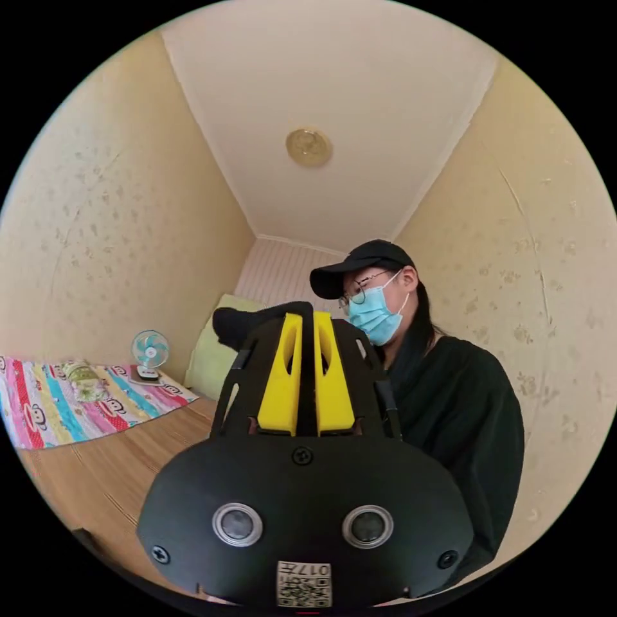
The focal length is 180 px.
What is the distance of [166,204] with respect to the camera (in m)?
1.302

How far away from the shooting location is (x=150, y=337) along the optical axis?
4.336 ft

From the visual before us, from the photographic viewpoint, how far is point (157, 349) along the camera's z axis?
1.388 m
